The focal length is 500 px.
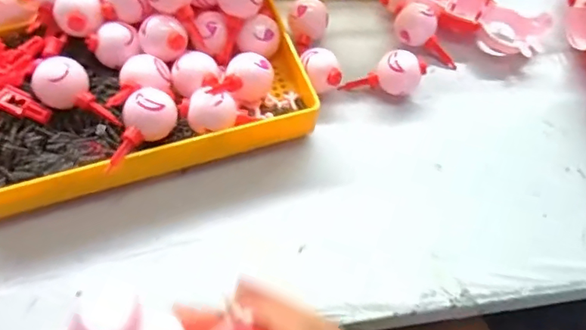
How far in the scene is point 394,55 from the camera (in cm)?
38.0

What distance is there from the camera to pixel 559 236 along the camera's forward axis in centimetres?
34.4

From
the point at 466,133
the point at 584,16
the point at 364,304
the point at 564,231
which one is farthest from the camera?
the point at 584,16

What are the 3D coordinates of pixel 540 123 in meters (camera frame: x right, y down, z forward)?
(0.194, -0.033, 0.389)

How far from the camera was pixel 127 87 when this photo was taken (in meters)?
0.334

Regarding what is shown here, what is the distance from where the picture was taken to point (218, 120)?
1.104 feet

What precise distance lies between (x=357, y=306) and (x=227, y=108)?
15.5 cm

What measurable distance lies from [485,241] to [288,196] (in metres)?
0.139

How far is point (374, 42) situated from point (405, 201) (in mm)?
152

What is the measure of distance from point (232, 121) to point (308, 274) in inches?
4.54

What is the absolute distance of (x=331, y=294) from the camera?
32.0 centimetres

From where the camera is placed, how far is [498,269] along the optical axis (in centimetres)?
33.2

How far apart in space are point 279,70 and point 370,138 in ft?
0.306

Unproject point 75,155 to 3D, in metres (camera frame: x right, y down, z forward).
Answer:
(-0.144, -0.006, 0.329)

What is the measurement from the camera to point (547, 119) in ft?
1.285

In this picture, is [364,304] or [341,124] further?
[341,124]

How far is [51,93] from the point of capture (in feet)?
1.081

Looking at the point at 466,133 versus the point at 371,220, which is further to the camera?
the point at 466,133

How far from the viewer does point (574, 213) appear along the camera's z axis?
35.4cm

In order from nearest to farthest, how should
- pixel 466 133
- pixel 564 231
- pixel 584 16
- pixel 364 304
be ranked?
pixel 364 304, pixel 564 231, pixel 466 133, pixel 584 16

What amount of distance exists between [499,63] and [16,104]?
379 millimetres

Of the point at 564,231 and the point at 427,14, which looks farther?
the point at 427,14

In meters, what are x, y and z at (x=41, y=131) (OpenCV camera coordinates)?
(-0.171, -0.023, 0.338)
